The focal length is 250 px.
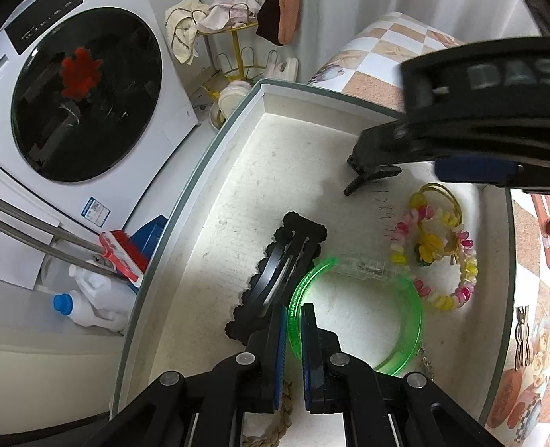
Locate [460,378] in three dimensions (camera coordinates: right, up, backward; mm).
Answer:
(124, -102, -106)

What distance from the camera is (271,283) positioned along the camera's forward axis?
0.137 metres

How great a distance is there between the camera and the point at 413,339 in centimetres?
11.5

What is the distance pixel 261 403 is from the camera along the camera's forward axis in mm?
61

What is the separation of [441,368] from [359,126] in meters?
0.187

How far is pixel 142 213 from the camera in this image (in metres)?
0.842

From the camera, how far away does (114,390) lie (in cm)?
9.5

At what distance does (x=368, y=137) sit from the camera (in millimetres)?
110

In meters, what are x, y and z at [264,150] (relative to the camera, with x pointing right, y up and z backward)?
(-0.009, 0.056, -0.182)

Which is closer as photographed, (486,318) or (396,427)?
(396,427)

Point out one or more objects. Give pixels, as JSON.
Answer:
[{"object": "translucent glossy green plastic bangle", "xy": [401, 294]}]

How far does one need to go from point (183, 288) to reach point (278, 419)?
0.100 m

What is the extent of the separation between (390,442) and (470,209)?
0.188m

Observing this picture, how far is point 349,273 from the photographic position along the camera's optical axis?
13.8cm

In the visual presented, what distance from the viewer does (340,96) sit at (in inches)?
6.33

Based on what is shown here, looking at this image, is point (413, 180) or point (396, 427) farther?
point (413, 180)

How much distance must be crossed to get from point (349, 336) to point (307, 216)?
0.259 ft

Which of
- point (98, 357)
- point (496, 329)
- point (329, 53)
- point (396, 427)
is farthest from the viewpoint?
point (329, 53)
